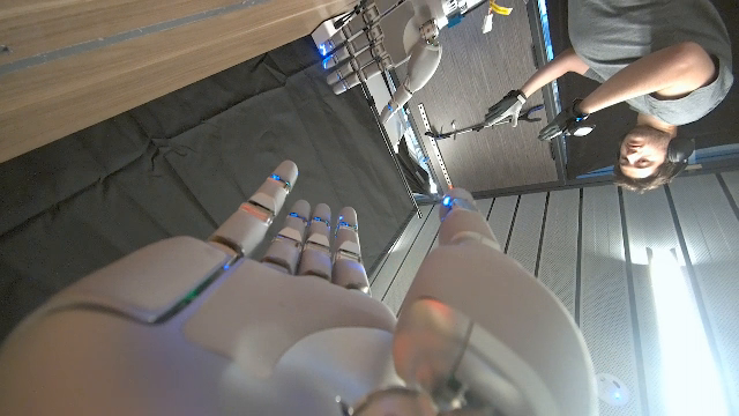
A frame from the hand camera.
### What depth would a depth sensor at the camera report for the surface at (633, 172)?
1187 millimetres.

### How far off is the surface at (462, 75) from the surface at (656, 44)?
1145 millimetres.

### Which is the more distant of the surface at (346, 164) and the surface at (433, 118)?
The surface at (433, 118).

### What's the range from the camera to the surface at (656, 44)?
802 millimetres.

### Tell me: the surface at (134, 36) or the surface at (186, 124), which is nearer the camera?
The surface at (134, 36).

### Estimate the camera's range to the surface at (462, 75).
1843 millimetres.

